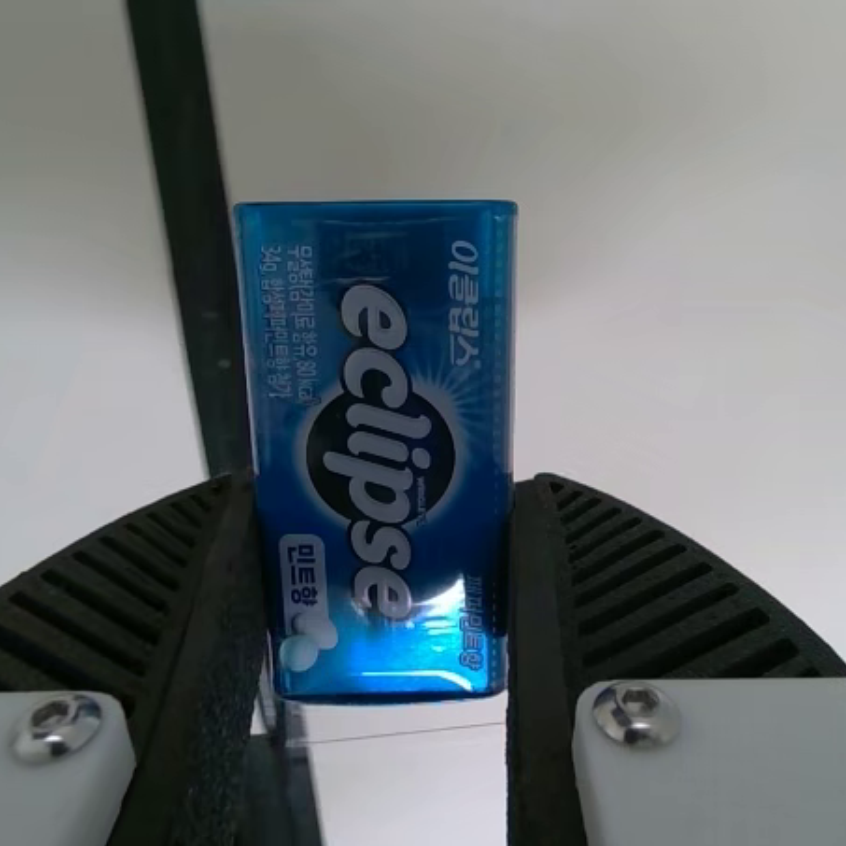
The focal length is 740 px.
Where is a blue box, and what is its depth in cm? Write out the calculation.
Pixel: (376, 303)
Edge pixels: (375, 202), (375, 701)
Size in the image = 701 - 202 = 499 px
Physical size ~ 7.2 cm
Distance from the camera = focal length * physical size / size in the image = 740 * 7.2 / 499 = 10.7 cm
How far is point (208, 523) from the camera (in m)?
0.101
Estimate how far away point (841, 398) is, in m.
0.220
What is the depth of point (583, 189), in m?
0.202
